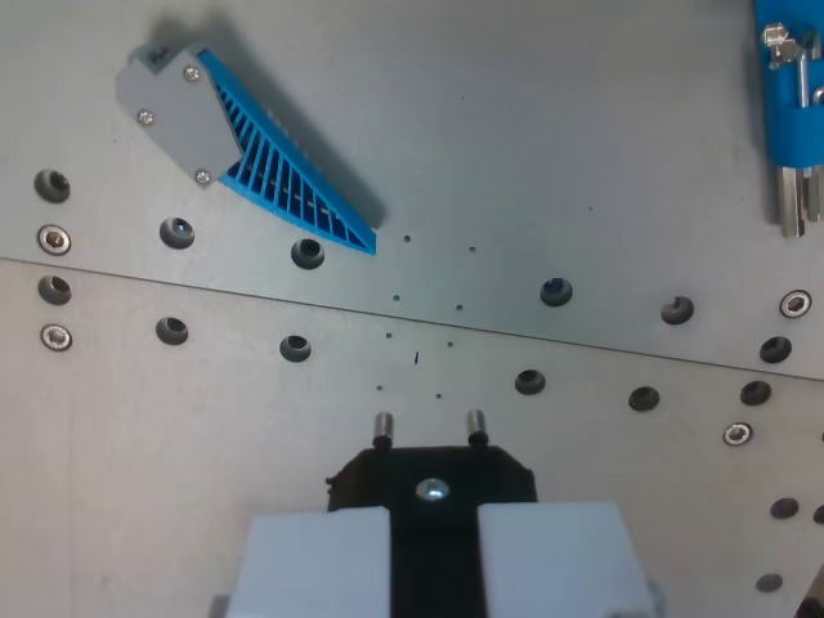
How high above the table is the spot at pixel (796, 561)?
It's 0.000 meters up.
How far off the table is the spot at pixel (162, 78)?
Its height is 0.040 meters.
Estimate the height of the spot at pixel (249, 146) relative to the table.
It's 0.032 meters up.
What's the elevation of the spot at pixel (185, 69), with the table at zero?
Its height is 0.040 meters.
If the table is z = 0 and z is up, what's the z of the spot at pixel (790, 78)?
It's 0.024 meters up.
